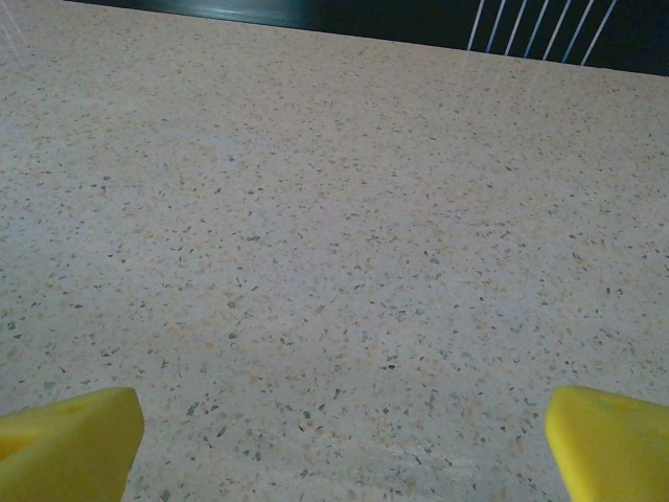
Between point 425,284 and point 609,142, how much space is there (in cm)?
21.6

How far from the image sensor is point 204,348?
0.610 feet

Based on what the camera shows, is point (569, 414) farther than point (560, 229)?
No

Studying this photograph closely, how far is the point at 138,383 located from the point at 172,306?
39 mm

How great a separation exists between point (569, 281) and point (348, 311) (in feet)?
0.406

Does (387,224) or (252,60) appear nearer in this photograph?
(387,224)

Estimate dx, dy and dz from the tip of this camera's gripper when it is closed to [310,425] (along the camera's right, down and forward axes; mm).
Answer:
(-12, 35, 74)

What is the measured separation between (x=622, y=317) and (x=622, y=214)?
8.5cm

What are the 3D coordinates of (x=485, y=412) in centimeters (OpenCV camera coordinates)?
(6.4, 6.8, 17.5)

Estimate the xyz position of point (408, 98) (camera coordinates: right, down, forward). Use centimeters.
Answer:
(6.0, -12.9, 33.7)

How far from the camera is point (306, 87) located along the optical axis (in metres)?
0.339

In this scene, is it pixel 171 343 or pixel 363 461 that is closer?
pixel 363 461

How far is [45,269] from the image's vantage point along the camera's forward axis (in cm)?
20.9

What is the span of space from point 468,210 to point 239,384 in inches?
6.64

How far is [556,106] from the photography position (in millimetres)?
344

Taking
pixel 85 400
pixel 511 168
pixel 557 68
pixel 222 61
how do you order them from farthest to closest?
pixel 557 68
pixel 222 61
pixel 511 168
pixel 85 400

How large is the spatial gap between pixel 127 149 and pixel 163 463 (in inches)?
8.16

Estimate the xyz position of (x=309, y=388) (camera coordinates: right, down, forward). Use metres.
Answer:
(-0.011, 0.058, 0.177)

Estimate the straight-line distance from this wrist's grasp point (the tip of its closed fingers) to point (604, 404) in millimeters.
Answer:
53

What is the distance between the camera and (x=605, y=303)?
21.5cm

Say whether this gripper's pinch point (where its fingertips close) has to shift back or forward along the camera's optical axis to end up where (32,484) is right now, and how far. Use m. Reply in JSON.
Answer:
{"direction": "back", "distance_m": 0.030}

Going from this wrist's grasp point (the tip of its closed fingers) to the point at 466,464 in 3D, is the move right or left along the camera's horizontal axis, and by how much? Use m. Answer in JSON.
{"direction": "right", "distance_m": 0.050}

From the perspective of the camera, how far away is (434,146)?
29.5cm

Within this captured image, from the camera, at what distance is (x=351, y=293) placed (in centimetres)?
21.0

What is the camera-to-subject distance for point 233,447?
0.160 meters

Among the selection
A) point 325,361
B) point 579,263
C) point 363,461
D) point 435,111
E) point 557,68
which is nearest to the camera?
point 363,461

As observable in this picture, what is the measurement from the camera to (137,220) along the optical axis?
0.234m
